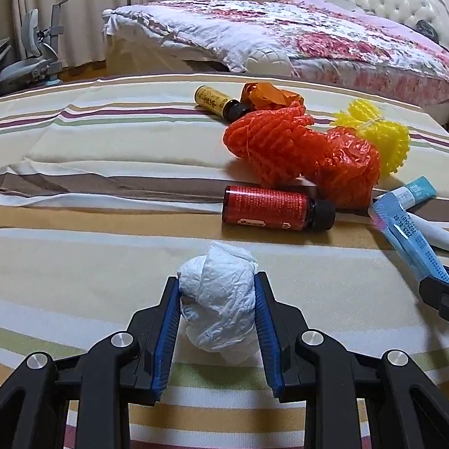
(1) With one ping from a sonar on the camera, would it pick up the echo off the white tissue wad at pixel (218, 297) before the one off the small red bottle at pixel (254, 206)?
Solution: Yes.
(2) If a spotlight sweeping sideways lit the small red bottle at pixel (254, 206) first and then the yellowish roll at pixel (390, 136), which way was it moving, left or right?
Solution: Right.
(3) If the image were flipped only top to bottom, which side of the small red bottle at pixel (254, 206) would the yellowish roll be on, right or left?
Solution: Right.
(4) Would the small red bottle at pixel (254, 206) lead if the small red bottle at pixel (254, 206) and the white tissue wad got reeled in toward the camera together?
Solution: No.
(5) In pixel coordinates where y counts downward from the top row, which of the small red bottle at pixel (254, 206) or the yellowish roll has the smaller y value?
Solution: The yellowish roll.
